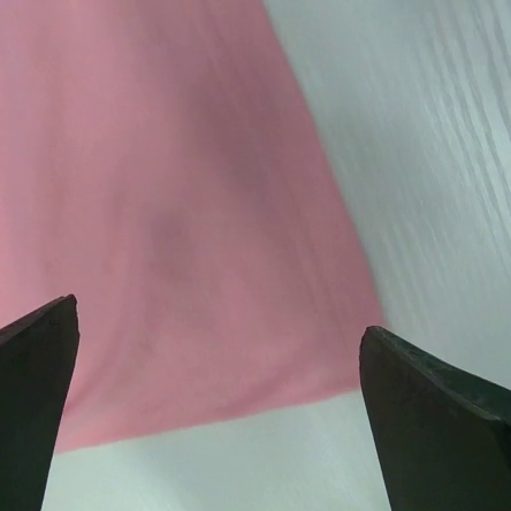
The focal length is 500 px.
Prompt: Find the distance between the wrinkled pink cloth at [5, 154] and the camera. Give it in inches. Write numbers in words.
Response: Eight inches.

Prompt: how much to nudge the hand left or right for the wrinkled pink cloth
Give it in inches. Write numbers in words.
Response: Left four inches.

